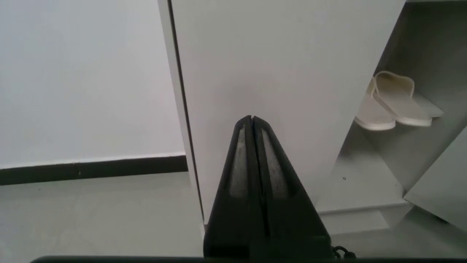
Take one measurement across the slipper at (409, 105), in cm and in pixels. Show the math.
Physical span: about 13.8 cm
Edges: (378, 73), (428, 125)
Span in the image = sqrt((428 - 378)^2 + (125 - 73)^2) = 72 px
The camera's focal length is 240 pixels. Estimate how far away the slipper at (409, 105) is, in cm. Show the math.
Depth = focal length * physical span / span in the image = 240 * 13.8 / 72 = 46.0 cm
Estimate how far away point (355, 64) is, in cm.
28.6
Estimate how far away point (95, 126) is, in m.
0.64
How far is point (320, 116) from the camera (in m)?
0.34
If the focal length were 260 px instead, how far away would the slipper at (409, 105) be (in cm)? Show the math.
Depth = focal length * physical span / span in the image = 260 * 13.8 / 72 = 49.8 cm
